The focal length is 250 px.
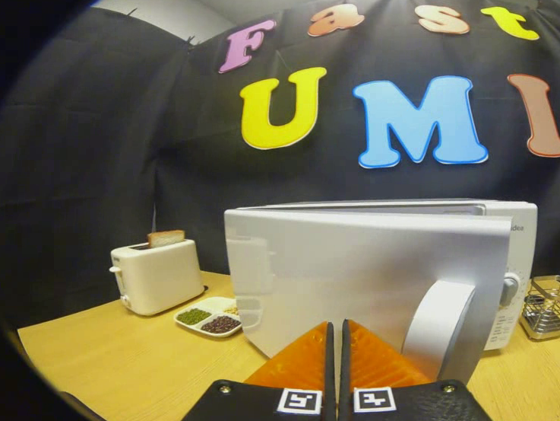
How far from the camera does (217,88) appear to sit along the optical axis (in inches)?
33.91

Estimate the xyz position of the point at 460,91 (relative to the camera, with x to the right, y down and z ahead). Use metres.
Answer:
(0.442, -0.377, 0.453)

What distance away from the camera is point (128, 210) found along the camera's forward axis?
0.852 metres

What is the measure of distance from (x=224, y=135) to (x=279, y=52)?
16.17 inches

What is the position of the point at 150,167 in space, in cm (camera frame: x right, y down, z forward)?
(-55.5, -20.9, 93.4)

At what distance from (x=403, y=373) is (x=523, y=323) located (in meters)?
0.415

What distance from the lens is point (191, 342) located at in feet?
1.172

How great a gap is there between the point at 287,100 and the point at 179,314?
2.357ft

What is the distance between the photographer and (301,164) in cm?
68.9

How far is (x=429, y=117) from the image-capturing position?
0.503 metres

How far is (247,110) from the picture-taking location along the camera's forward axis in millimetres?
782

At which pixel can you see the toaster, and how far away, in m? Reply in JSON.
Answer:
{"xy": [156, 274], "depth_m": 0.482}

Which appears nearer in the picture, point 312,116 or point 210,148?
point 312,116

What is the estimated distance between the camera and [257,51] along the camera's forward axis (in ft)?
2.622

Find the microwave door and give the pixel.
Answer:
(364, 275)

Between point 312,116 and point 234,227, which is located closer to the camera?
point 234,227

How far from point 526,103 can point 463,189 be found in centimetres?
37.5

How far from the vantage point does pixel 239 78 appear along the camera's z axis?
0.819 metres

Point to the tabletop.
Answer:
(136, 367)

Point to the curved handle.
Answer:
(438, 321)
